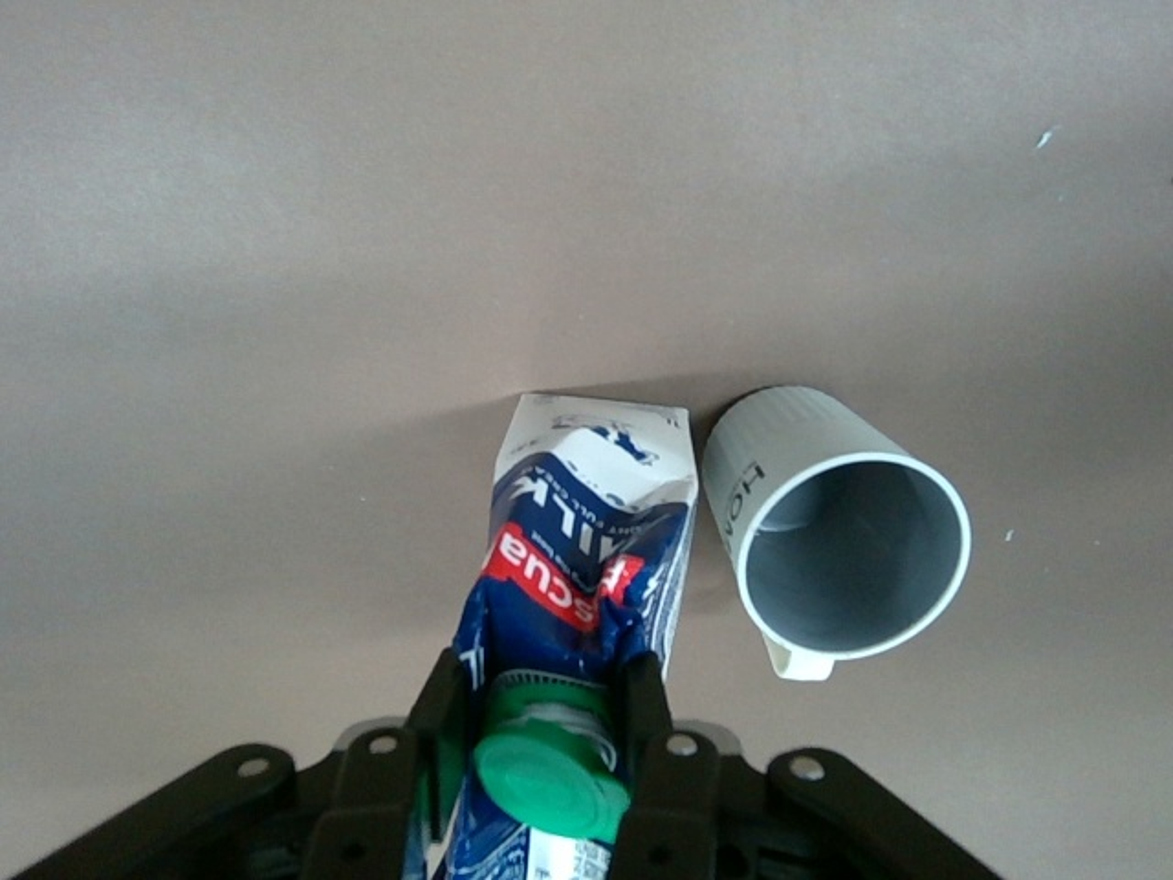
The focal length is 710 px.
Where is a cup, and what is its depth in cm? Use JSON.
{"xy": [847, 547], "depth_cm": 31.3}
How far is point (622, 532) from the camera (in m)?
0.186
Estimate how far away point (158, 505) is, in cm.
34.1
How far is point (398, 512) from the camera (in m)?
0.345
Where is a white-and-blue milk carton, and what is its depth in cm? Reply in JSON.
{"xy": [583, 550], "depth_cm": 17.5}
